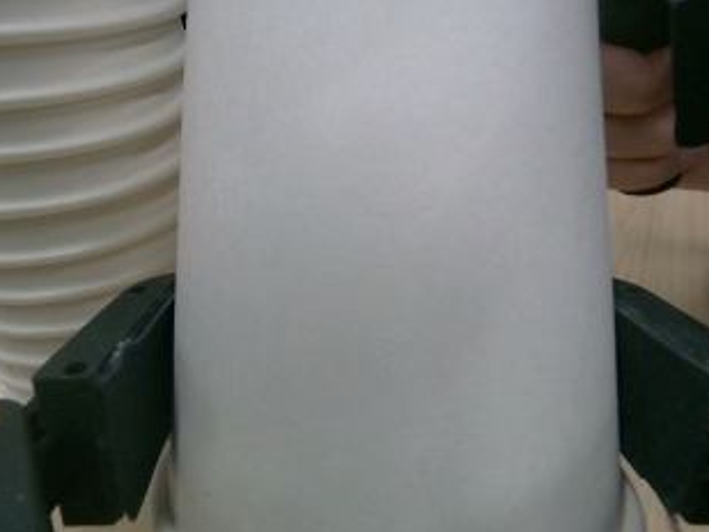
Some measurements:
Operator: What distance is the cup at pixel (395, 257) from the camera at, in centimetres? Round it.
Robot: 6
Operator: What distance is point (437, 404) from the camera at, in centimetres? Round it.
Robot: 6
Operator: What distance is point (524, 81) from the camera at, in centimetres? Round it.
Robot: 6
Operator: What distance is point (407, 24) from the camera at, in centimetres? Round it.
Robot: 6
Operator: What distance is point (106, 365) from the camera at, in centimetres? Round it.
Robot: 7
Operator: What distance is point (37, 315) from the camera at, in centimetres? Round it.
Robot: 13
